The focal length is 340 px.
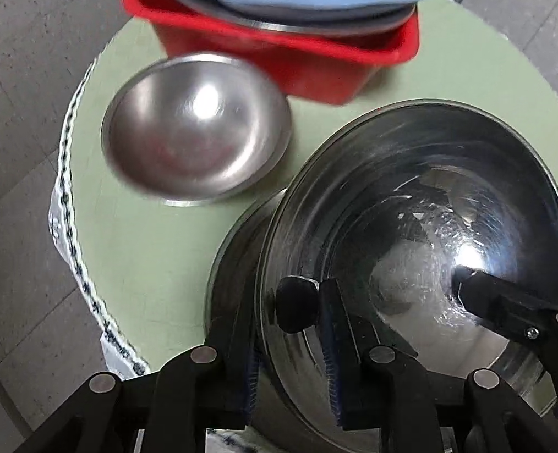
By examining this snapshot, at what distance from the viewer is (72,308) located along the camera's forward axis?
93.3 centimetres

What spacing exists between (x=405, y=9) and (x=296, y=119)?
120 millimetres

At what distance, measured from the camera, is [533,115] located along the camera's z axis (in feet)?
1.036

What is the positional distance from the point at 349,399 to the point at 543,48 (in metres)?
0.865

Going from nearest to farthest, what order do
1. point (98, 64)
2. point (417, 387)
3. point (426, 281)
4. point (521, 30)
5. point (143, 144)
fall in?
point (417, 387) < point (426, 281) < point (143, 144) < point (98, 64) < point (521, 30)

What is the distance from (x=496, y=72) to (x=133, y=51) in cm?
41.9

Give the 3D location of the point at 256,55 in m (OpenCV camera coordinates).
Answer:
(-0.016, -0.118, 0.214)

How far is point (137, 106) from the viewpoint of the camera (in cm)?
19.4

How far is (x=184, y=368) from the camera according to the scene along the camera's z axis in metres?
0.076

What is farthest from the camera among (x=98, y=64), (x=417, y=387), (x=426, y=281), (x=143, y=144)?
(x=98, y=64)

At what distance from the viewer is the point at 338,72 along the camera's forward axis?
0.702 feet

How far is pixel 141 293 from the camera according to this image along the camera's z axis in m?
0.191

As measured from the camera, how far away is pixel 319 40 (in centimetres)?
18.2

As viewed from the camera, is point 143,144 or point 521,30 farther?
point 521,30

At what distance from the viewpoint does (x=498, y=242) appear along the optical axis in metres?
0.152

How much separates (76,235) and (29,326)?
104.5 cm

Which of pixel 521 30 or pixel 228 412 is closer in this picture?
pixel 228 412

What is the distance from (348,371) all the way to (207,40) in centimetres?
21.9

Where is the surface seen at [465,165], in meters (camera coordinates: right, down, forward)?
(0.092, -0.028, 0.148)

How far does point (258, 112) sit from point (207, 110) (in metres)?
0.035

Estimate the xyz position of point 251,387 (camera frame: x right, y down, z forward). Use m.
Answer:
(-0.007, 0.041, 0.079)

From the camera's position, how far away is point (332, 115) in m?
0.263
